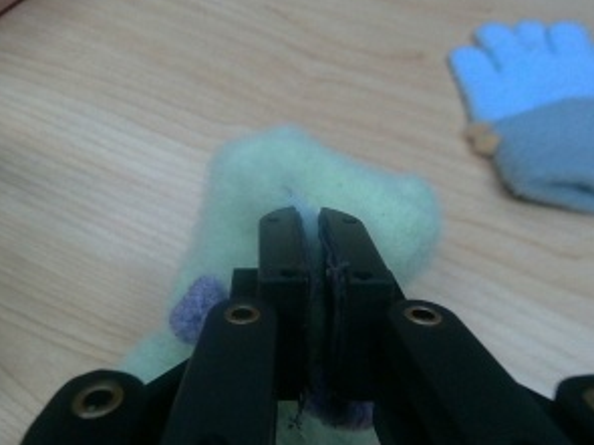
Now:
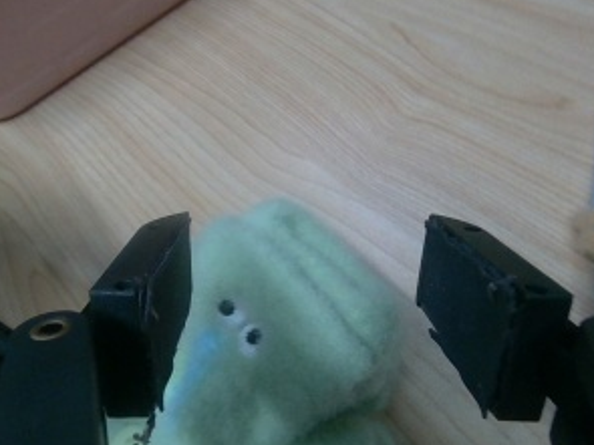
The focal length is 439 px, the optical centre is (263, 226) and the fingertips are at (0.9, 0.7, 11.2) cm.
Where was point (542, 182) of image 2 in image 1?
[432, 112]
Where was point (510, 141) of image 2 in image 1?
[398, 87]
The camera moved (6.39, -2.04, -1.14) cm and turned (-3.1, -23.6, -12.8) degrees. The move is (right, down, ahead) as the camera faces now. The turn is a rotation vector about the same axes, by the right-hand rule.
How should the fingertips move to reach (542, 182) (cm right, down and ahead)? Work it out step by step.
In image 1: (432, 112)
Lens distortion: small
Without the rotation = (432, 112) rotated by (3.1, 23.6, 12.8) degrees = (737, 123)
Shift in x = 737 - 542 = 195 px
Pixels from centre = 737 - 263 = 474 px
Depth = (focal length * move right - pixels from centre * move ahead) / shift = (439 * 6.39 - 474 * (-1.14)) / 195 = (2805.21 - (-540.36)) / 195 = 3345.57 / 195 = 17.2 cm
Right of the camera ≈ 11.1 cm
Down from the camera ≈ -1.8 cm
Offset = (right, down, depth) - fingertips = (11.1, -1.8, 17.2) - (0.9, 0.7, 11.2) = (10.2, -2.5, 6.0) cm
Is that point where the fingertips would close? no
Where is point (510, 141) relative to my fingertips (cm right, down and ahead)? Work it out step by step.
In image 1: (398, 87)
Lens distortion: small
Without the rotation = (398, 87) rotated by (3.1, 23.6, 12.8) degrees = (689, 85)
Shift in x = 689 - 510 = 179 px
Pixels from centre = 689 - 263 = 426 px
Depth = (focal length * move right - pixels from centre * move ahead) / shift = (439 * 6.39 - 426 * (-1.14)) / 179 = (2805.21 - (-485.64)) / 179 = 3290.85 / 179 = 18.4 cm
Right of the camera ≈ 10.5 cm
Down from the camera ≈ -3.6 cm
Offset = (right, down, depth) - fingertips = (10.5, -3.6, 18.4) - (0.9, 0.7, 11.2) = (9.6, -4.3, 7.2) cm
Is that point where the fingertips would close? no
